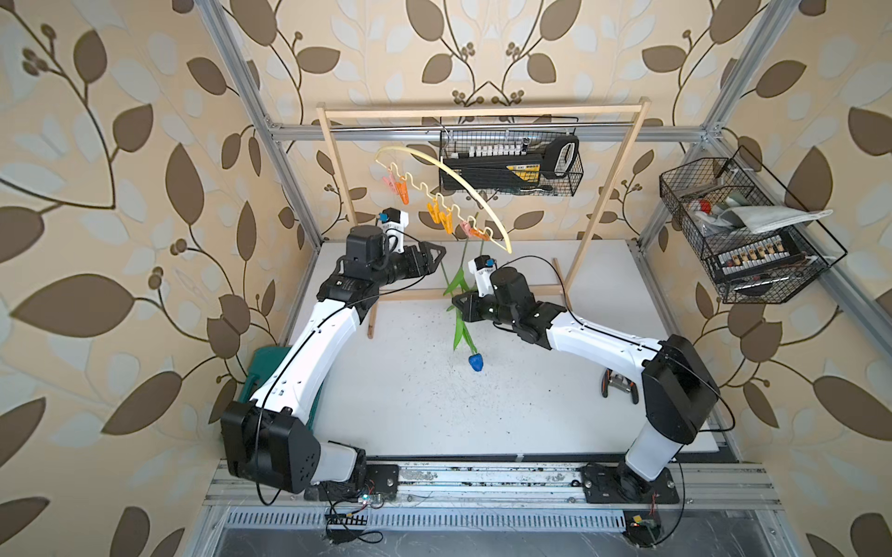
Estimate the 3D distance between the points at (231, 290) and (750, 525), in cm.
125.6
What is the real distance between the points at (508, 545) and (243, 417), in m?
0.586
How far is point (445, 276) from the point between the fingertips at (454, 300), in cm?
6.4
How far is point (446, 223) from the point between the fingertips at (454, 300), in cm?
18.9
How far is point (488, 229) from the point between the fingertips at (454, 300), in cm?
20.1
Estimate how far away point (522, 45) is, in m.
0.788
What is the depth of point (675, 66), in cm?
81.9
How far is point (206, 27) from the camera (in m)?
0.739
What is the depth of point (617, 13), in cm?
74.1
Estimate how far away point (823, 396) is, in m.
0.658
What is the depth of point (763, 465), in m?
0.780
